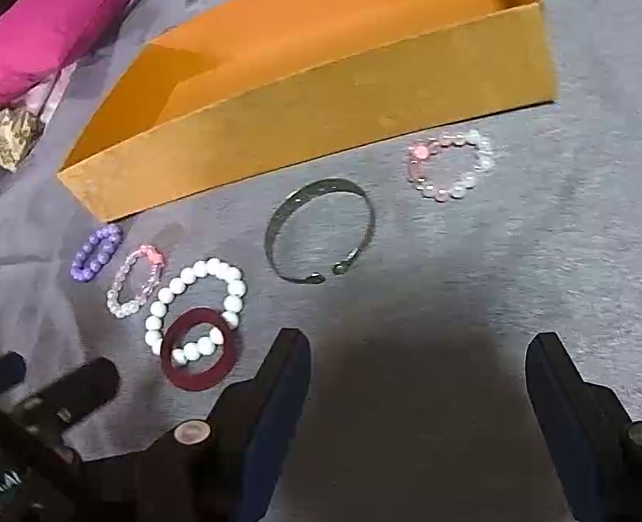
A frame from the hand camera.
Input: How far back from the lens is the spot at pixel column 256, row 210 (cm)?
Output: 29.3
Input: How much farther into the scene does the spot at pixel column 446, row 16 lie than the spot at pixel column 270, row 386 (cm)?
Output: 23.7
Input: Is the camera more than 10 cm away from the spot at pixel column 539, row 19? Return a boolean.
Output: True
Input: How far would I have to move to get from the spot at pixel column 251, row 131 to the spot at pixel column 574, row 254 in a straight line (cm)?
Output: 19.3
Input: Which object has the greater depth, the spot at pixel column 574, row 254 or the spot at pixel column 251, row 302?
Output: spot at pixel column 251, row 302
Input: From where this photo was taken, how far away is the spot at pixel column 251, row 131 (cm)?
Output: 28.2
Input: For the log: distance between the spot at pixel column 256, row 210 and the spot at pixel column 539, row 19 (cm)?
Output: 19.3
